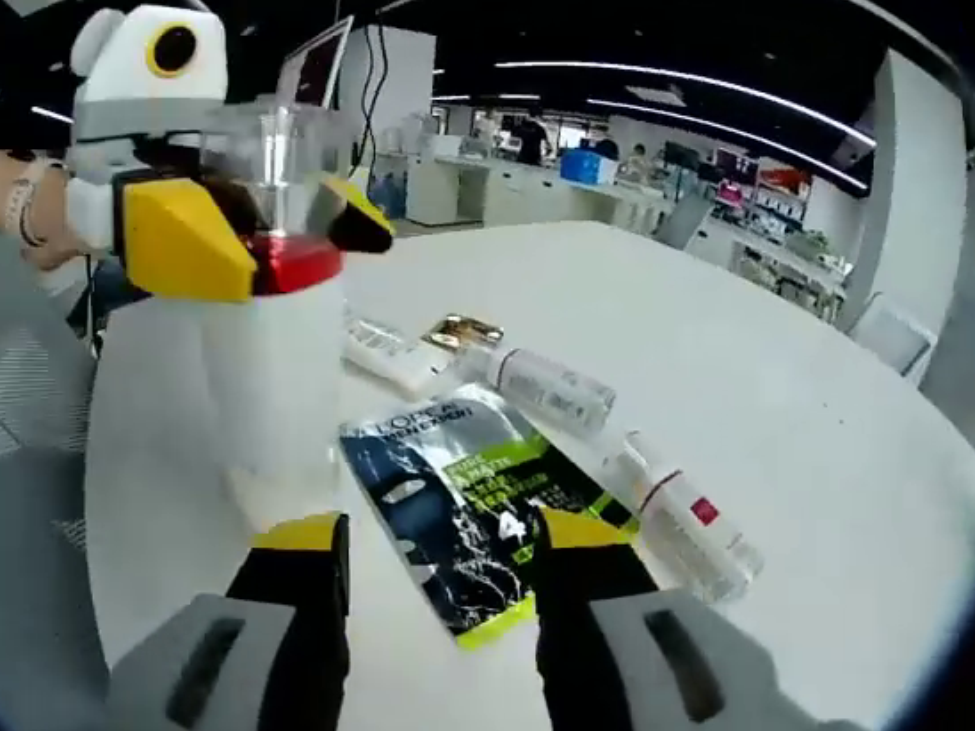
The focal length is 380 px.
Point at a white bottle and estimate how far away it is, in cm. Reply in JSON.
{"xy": [566, 397], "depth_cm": 24.0}
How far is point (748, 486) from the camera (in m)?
0.188
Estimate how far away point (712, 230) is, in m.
1.624
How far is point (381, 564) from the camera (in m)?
0.153
